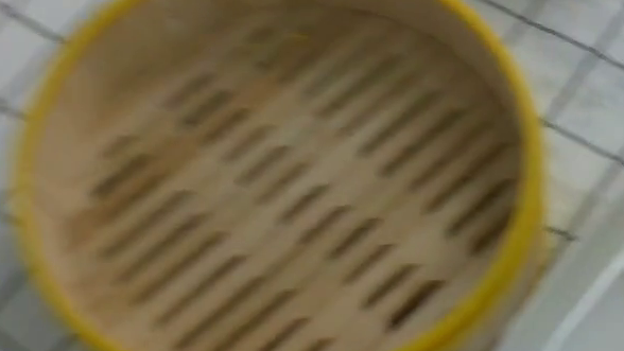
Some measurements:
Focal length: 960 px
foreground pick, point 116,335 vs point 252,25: point 116,335
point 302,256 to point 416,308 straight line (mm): 55
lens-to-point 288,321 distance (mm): 392
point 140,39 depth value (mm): 456
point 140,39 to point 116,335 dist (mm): 140
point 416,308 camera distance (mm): 385
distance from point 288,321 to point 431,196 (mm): 83
